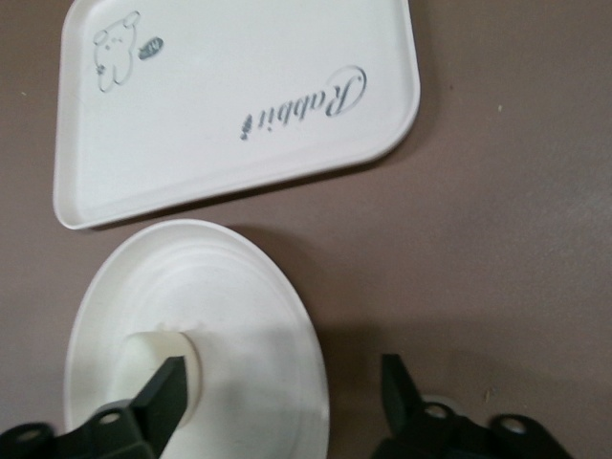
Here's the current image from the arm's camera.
The TCP, moving up or down in the tool frame to center on the tray at (192, 100), needs to go 14.1 cm up.
Along the tool axis, the tray at (192, 100) sits beyond the tool tip by 11.9 cm.
The estimated depth of the plate at (189, 277) from the camera is 24.1 cm.
The sideways and vertical offset from the gripper's axis to the plate at (189, 277) is 6.6 cm left and 2.0 cm up.
Centering the tool tip on the tray at (192, 100) calls for a sideways translation of 7.1 cm left.
